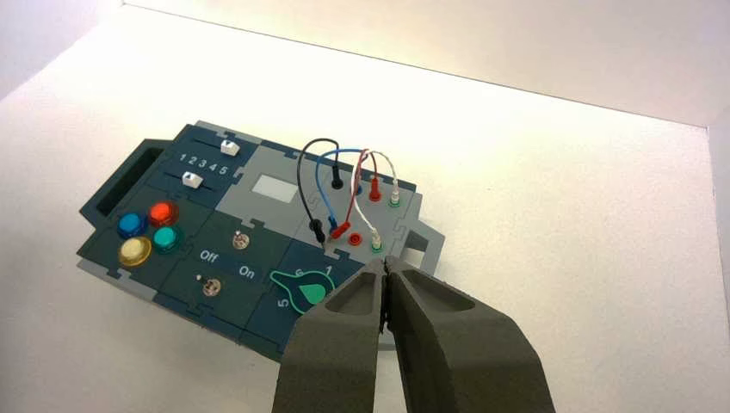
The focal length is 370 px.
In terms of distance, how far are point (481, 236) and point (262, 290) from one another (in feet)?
0.918

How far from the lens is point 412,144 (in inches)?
21.94

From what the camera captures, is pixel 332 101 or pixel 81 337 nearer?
pixel 81 337

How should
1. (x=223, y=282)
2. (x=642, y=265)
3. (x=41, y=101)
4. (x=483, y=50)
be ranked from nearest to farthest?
1. (x=223, y=282)
2. (x=642, y=265)
3. (x=483, y=50)
4. (x=41, y=101)

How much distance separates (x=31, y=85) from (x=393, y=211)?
729 mm

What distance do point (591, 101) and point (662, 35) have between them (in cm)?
12.1

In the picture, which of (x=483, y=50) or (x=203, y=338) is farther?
(x=483, y=50)

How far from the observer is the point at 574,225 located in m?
0.475

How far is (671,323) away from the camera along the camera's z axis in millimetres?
407

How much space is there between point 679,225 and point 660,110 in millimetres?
193

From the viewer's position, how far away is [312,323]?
3.16 inches

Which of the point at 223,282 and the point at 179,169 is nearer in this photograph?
the point at 223,282

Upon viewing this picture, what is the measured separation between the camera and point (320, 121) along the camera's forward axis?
1.934ft

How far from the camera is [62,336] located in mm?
421

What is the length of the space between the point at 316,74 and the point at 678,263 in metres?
0.595

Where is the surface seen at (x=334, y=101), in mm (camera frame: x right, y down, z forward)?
(-48, -171, 611)

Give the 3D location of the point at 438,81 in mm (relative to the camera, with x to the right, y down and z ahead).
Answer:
(129, -211, 627)

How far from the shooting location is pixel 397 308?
118 mm

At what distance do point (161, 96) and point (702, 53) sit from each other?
31.90 inches

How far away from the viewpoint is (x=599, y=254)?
0.453 meters

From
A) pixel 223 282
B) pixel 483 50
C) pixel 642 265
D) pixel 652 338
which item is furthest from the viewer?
pixel 483 50

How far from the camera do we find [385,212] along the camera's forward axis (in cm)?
39.6

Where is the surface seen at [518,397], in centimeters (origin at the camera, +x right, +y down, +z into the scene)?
(3.0, 3.7, 7.0)
